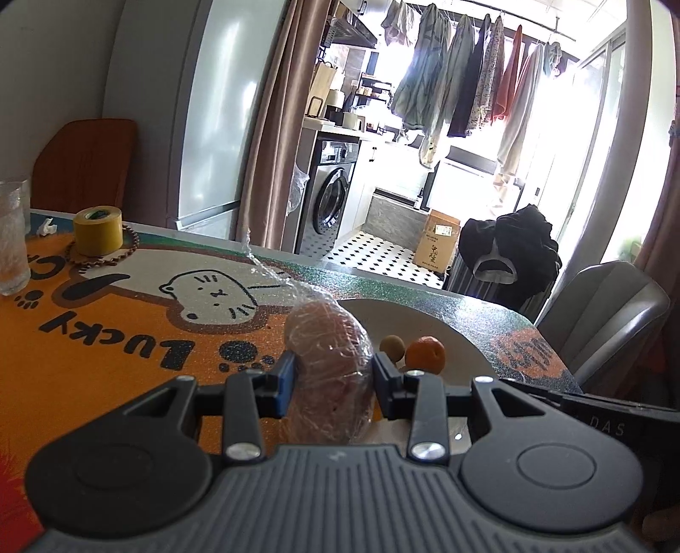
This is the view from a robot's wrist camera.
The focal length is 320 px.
Need depth of the point at <119, 67> from the camera. Give it in mm. No need to be exact. Digits only.
727
Please report the distance between the lens and the point at <355, 147>. Give it in mm. No need to be exact. Digits only.
1948
Checking: how far is the point at <488, 524> from my camera right now (mm)? No need to be exact. Digits only.
36
What's the distance to the point at <454, 74> from the camera position (mm)? No need to be exact. Digits only.
1587
